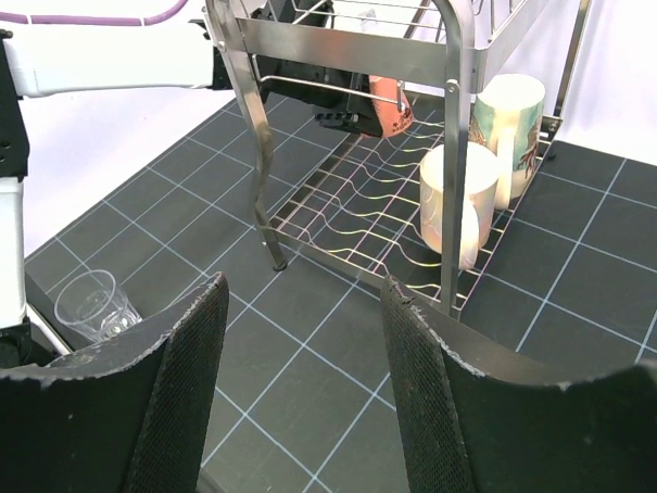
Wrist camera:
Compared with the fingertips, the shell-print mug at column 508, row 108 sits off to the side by 8.8 inches right.
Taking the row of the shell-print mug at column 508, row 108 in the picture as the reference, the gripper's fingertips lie below it.
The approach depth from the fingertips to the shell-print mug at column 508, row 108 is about 13.0 inches.
